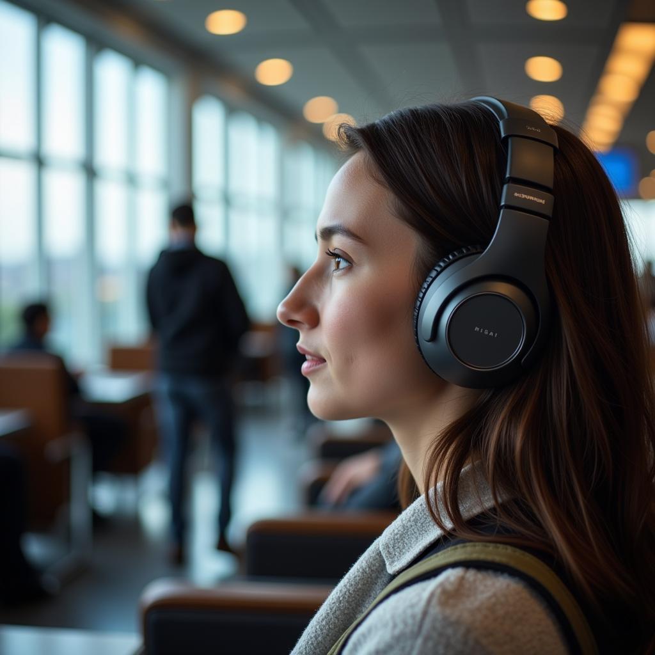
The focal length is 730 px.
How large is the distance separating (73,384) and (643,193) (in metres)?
4.52

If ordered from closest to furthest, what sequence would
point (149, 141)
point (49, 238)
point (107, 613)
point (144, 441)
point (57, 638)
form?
1. point (57, 638)
2. point (107, 613)
3. point (144, 441)
4. point (49, 238)
5. point (149, 141)

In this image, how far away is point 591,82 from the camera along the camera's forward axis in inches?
91.9

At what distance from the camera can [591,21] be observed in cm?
178

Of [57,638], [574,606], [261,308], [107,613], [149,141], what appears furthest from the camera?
[261,308]

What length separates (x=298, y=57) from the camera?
15.5 feet

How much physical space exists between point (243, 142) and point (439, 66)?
6.86 m

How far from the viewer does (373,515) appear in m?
1.89

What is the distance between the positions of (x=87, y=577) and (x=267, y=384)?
4.48m

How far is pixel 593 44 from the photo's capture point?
6.47 ft

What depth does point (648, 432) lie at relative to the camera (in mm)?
738

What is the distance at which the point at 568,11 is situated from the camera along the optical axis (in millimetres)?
1714

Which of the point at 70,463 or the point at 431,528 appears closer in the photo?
the point at 431,528

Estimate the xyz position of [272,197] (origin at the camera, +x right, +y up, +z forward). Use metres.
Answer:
(-0.76, 1.79, 10.15)

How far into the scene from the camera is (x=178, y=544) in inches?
130

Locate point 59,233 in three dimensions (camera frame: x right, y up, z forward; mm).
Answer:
(-1913, 673, 5234)

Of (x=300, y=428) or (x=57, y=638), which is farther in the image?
(x=300, y=428)

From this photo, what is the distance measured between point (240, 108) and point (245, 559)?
7388 millimetres

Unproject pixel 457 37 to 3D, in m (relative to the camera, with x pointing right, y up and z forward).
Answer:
(0.39, 0.88, 2.22)

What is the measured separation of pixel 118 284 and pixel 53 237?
44.7 inches

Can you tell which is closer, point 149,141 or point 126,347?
point 126,347

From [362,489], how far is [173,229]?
1.82 meters

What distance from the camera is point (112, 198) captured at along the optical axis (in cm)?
598
